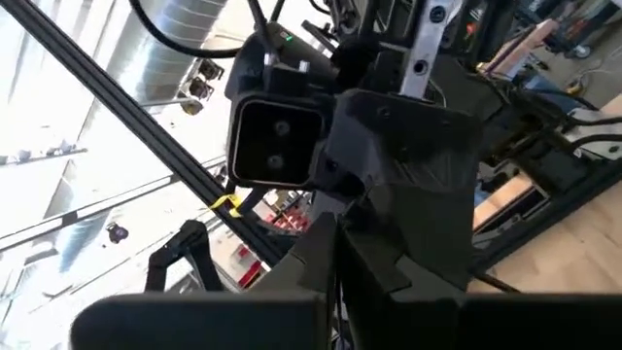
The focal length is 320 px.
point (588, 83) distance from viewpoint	2.28 meters
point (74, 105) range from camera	2.56 meters
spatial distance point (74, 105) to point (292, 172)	3.11 meters
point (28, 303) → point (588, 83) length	5.16 meters
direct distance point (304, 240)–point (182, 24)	3.13 meters
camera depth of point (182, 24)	2.70 meters
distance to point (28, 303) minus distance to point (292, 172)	2.85 meters
